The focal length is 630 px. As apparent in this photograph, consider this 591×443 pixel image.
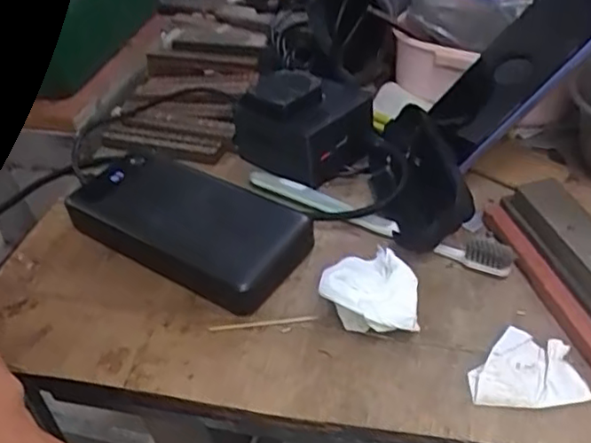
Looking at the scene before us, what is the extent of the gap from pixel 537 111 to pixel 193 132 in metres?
0.26

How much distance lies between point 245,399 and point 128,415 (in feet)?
0.38

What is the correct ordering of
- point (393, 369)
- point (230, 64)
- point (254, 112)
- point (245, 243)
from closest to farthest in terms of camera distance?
point (393, 369)
point (245, 243)
point (254, 112)
point (230, 64)

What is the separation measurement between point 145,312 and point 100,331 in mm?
27

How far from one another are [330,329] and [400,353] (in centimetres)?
4.0

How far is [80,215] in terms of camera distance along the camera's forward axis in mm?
412

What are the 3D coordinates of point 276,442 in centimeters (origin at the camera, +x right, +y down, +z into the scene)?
(-1.1, 13.2, 37.4)

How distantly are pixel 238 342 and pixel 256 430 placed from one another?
71mm

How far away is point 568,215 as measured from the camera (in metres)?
0.35

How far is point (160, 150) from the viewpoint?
472 millimetres

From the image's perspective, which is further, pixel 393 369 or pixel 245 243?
pixel 245 243

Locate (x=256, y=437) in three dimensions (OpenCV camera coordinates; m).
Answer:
(-0.023, 0.129, 0.376)

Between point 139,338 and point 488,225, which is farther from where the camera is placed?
point 488,225

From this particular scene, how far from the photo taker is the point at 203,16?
63.5 centimetres

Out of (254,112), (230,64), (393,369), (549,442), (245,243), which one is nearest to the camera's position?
(549,442)

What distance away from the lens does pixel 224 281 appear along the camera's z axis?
35.4 centimetres

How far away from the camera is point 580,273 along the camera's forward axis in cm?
33.6

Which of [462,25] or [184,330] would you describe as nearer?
[184,330]

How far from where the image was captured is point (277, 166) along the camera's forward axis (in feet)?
1.46

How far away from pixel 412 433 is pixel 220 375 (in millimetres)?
101

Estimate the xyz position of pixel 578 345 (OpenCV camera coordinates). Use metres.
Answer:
(0.143, 0.063, 0.318)

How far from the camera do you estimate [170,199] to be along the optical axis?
406mm

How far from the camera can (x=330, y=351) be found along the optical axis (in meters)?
0.33
